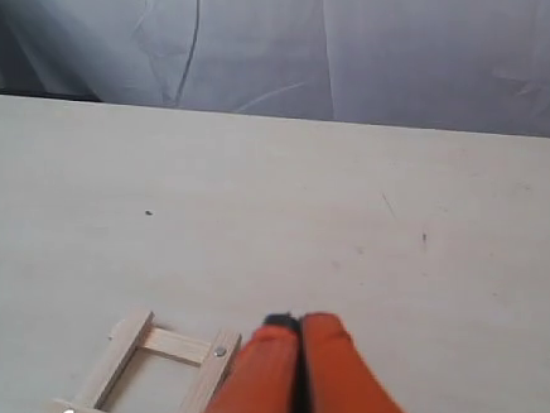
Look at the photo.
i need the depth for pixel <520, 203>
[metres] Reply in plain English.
The depth of pixel <520, 203> is 0.559 m.
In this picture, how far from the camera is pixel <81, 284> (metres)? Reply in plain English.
Judging by eye, pixel <81, 284> is 0.533 m from the camera.
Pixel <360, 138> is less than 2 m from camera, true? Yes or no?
yes
